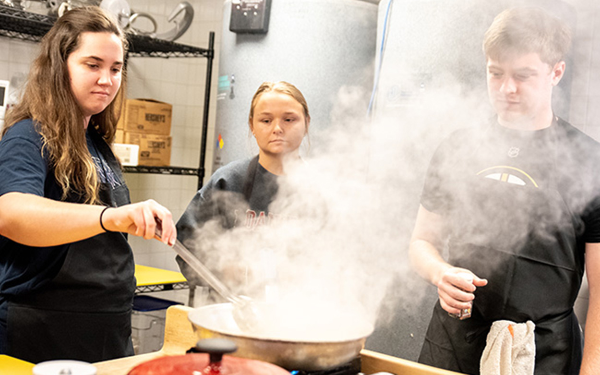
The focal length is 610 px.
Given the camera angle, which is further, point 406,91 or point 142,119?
point 142,119

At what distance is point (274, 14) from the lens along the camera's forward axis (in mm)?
2602

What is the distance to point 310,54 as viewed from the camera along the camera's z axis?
258cm

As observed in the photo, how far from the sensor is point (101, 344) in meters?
1.61

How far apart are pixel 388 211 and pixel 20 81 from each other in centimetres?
189

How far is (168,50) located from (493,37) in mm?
2160

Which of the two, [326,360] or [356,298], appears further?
[356,298]

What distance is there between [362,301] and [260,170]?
53 cm

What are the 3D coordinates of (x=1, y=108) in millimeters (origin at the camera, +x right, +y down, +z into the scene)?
(-1252, -330, 2553)

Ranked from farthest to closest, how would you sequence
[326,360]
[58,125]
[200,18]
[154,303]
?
[200,18] → [154,303] → [58,125] → [326,360]

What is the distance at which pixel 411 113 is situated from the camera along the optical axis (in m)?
2.15

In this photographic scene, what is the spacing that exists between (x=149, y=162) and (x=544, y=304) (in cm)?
228

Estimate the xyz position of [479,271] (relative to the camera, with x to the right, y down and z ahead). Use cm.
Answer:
(46, 22, 157)

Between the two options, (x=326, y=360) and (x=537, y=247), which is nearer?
(x=326, y=360)

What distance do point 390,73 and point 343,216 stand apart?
1.87ft

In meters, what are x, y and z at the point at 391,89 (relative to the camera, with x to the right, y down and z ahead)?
(0.34, -0.36, 2.22)

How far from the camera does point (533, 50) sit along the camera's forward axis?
149 centimetres

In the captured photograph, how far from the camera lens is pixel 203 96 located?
3.78 metres

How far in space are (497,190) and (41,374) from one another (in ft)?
3.85

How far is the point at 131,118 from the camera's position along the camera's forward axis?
3.06 metres

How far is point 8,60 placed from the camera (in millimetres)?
2994

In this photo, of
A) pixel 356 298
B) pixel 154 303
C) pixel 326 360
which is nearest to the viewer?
pixel 326 360

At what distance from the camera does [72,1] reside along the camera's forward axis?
2.66 m
